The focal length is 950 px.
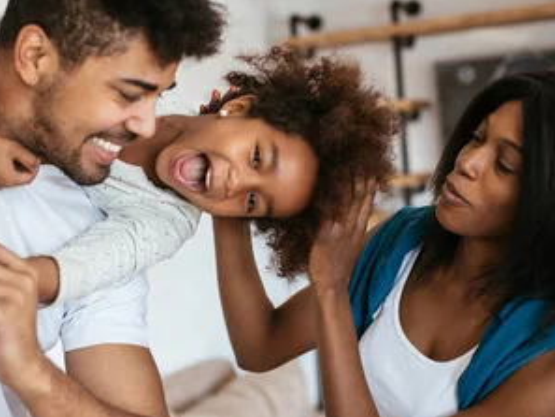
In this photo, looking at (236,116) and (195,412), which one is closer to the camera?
(236,116)

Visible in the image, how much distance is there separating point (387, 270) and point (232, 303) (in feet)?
0.91

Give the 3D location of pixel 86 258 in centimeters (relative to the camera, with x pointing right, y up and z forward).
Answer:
(-23, -6, 113)

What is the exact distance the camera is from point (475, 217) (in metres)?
1.51

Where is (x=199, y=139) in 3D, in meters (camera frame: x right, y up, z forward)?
(-0.12, 0.11, 1.50)

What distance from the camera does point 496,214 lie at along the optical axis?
4.94 feet

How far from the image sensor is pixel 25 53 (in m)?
1.16

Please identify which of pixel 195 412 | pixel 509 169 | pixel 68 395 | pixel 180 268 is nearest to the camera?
pixel 68 395

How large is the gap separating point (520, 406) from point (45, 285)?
2.44 ft

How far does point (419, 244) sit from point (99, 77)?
74 centimetres

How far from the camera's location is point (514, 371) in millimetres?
1459

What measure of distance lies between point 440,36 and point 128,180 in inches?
166

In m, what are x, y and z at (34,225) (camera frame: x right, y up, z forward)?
(-0.32, -0.02, 1.22)

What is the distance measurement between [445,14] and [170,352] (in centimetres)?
244

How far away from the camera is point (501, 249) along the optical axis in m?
1.58

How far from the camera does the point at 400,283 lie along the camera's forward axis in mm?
1641

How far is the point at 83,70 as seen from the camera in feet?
3.77

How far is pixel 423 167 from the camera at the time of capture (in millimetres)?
5513

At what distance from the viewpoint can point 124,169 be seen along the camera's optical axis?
56.5 inches

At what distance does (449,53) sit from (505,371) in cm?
411

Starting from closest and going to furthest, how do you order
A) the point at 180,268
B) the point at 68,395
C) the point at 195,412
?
the point at 68,395
the point at 195,412
the point at 180,268

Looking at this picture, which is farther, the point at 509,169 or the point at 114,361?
the point at 509,169
